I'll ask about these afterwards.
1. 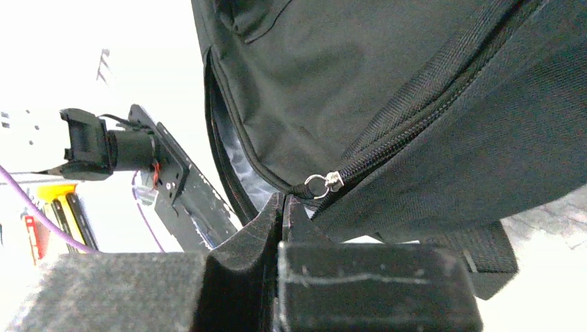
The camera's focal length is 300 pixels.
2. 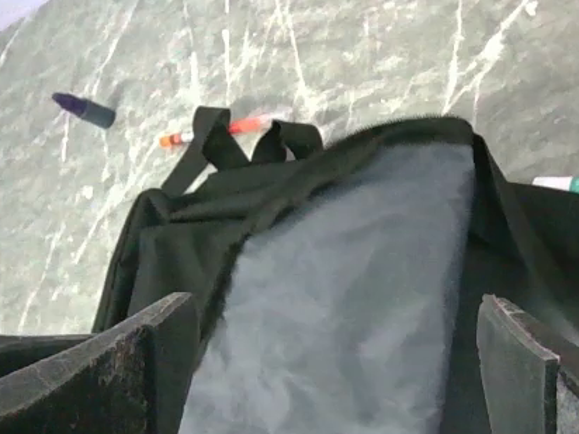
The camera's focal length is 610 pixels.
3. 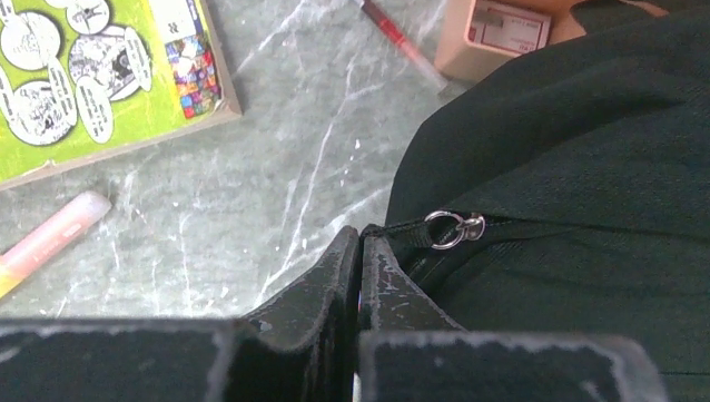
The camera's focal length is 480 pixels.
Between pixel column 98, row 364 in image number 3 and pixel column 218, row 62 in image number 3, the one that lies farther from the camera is pixel column 218, row 62 in image number 3.
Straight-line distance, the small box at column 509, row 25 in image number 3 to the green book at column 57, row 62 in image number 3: 30.6 cm.
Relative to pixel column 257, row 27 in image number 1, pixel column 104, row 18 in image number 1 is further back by 32.3 cm.
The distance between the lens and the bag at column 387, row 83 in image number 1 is 18.8 cm.
